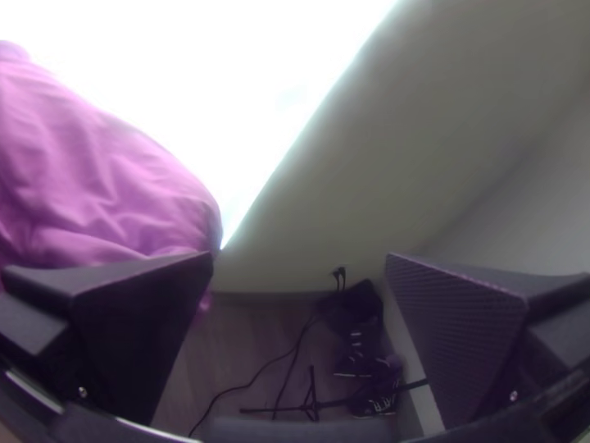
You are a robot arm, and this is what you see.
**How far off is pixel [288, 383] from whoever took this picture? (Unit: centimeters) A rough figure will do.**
about 122 centimeters

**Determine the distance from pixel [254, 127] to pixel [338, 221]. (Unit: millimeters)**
about 430 millimeters

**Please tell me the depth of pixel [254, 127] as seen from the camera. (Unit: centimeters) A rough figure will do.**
about 50 centimeters

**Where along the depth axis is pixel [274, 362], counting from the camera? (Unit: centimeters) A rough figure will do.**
about 125 centimeters

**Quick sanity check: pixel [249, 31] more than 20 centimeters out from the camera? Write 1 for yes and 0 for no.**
1

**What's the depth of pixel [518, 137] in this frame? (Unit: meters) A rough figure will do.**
about 0.70 meters

